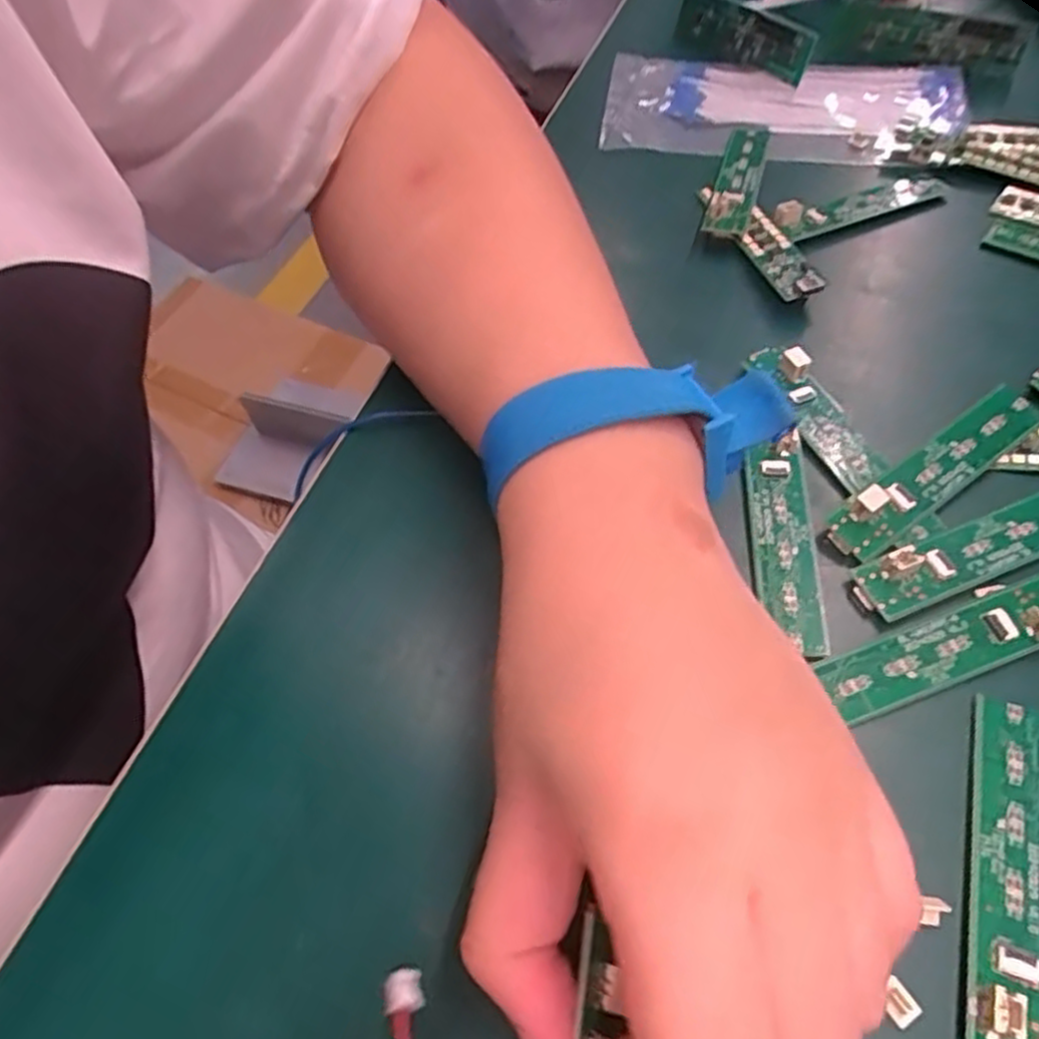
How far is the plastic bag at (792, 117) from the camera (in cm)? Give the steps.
Opposite edges: (605, 104), (966, 119)
Physical span ≈ 16.7 cm
Apparent span = √((966 - 605)² + (119 - 104)²) = 361 px
Focal length ≈ 750 px
Depth = focal length × physical span / apparent span = 750 × 16.7 / 361 = 34.7 cm
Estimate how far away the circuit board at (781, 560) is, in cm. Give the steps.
Opposite edges: (780, 439), (810, 660)
Physical span ≈ 6.4 cm
Apparent span = √((810 - 780)² + (660 - 439)²) = 223 px
Depth = focal length × physical span / apparent span = 750 × 6.4 / 223 = 21.5 cm
